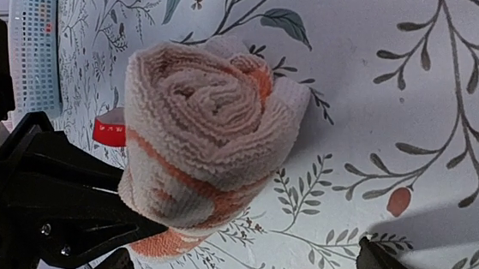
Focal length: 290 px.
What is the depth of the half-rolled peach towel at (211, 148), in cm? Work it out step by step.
Physical size ≈ 5.0 cm
Edge pixels: (127, 144), (287, 153)
Size in the image = sqrt((287 - 127)^2 + (153 - 144)^2) = 160 px
Distance = focal length * physical size / size in the image = 290 * 5.0 / 160 = 9.1 cm
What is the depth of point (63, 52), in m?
0.450
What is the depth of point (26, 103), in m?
0.435
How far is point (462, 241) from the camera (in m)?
0.068
